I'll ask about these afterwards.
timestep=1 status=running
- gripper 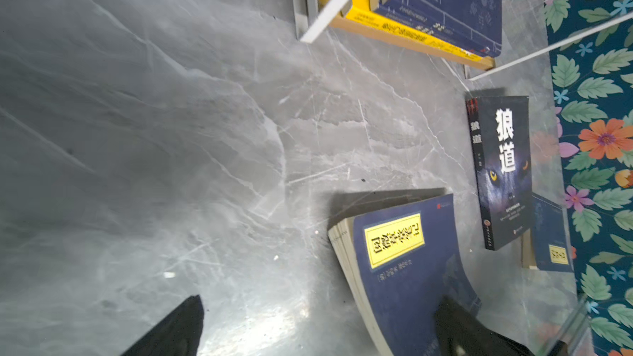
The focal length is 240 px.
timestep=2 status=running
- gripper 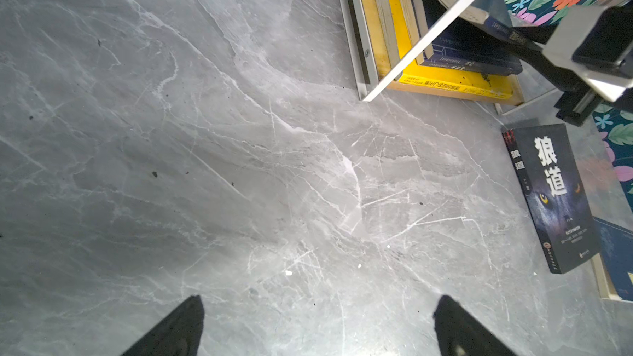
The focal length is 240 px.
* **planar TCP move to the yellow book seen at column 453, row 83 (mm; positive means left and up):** -161, +53
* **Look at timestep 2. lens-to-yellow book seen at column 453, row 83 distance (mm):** 279
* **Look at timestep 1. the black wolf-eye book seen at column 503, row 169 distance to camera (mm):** 371
